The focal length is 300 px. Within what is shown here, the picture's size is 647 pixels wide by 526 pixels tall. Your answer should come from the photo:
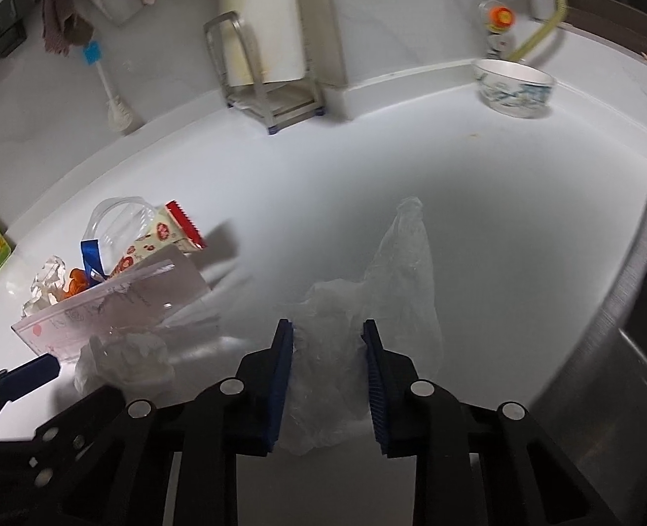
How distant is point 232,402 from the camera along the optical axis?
0.231ft

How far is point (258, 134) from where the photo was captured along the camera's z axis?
35.8 cm

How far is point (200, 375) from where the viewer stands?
0.16 metres

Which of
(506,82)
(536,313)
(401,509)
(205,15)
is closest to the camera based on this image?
(401,509)

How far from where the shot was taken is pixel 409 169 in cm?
24.9

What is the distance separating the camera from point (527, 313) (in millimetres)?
143

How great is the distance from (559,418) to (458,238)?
132 mm

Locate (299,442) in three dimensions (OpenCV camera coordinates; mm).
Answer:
(-11, 83, 122)

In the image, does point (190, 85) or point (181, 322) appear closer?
point (181, 322)

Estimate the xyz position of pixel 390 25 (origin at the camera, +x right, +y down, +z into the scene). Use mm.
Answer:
(82, -294, 285)

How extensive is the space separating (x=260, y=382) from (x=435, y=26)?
46.5 cm

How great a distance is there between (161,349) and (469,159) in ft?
0.94

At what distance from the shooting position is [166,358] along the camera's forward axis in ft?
0.48

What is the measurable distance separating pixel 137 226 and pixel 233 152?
0.466 ft

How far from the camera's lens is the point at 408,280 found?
130 mm

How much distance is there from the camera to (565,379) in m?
0.11

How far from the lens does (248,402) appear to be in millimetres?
74

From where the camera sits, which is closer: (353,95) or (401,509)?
(401,509)

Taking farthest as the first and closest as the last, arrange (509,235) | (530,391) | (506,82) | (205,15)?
(205,15) > (506,82) > (509,235) > (530,391)

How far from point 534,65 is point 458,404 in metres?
0.53

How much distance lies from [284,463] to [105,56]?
0.58 m

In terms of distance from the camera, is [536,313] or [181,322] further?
[181,322]

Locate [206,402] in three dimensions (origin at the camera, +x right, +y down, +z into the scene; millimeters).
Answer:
(-31, 37, 70)
